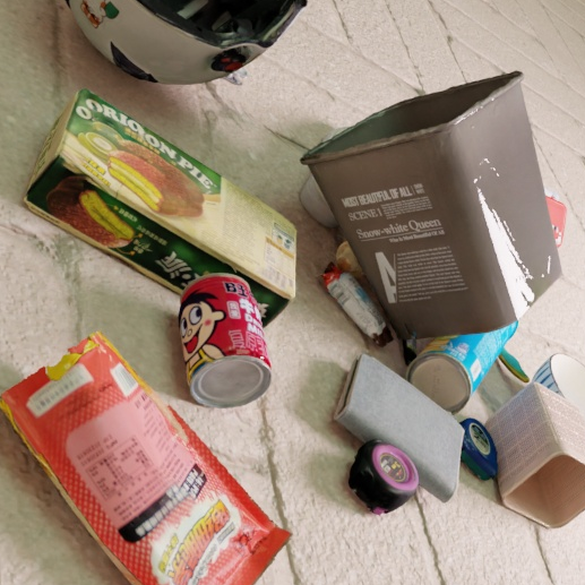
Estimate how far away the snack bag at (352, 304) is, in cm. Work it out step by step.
Edge pixels: (326, 266), (388, 342)
Actual size across the line of sight ≈ 10.1 cm
Size in pixels = sqrt((388 - 326)^2 + (342 - 266)^2) = 98 px
Focal length ≈ 1040 px
Distance = focal length * actual size / size in pixels = 1040 * 10.1 / 98 = 107.2 cm
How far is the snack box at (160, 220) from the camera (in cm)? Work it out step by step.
Edge pixels: (44, 144), (296, 292)
Actual size across the line of sight ≈ 25.6 cm
Size in pixels = sqrt((296 - 44)^2 + (292 - 144)^2) = 292 px
Distance = focal length * actual size / size in pixels = 1040 * 25.6 / 292 = 91.2 cm
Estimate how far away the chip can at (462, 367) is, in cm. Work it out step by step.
Edge pixels: (514, 322), (451, 413)
Actual size across the line of sight ≈ 12.0 cm
Size in pixels = sqrt((514 - 451)^2 + (413 - 322)^2) = 111 px
Distance = focal length * actual size / size in pixels = 1040 * 12.0 / 111 = 112.4 cm
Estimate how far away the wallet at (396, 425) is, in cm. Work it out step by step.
Edge pixels: (345, 383), (459, 470)
Actual size across the line of sight ≈ 13.3 cm
Size in pixels = sqrt((459 - 345)^2 + (470 - 383)^2) = 143 px
Distance = focal length * actual size / size in pixels = 1040 * 13.3 / 143 = 96.7 cm
